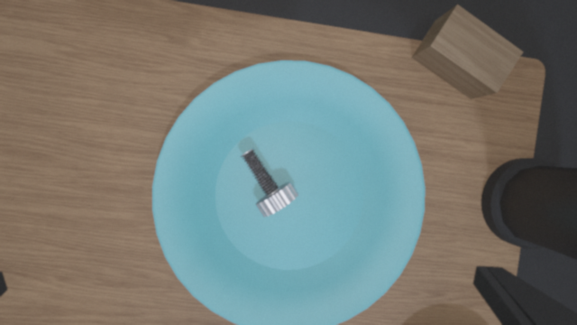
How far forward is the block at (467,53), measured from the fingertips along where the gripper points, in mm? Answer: 278 mm
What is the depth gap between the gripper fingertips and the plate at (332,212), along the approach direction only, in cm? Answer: 26.0 cm
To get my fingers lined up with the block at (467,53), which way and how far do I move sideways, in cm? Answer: Right by 17.4 cm
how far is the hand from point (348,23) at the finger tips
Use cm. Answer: 33.7 cm
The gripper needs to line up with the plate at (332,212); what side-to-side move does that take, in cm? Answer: Right by 5.8 cm
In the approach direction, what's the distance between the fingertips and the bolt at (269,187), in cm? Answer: 24.2 cm
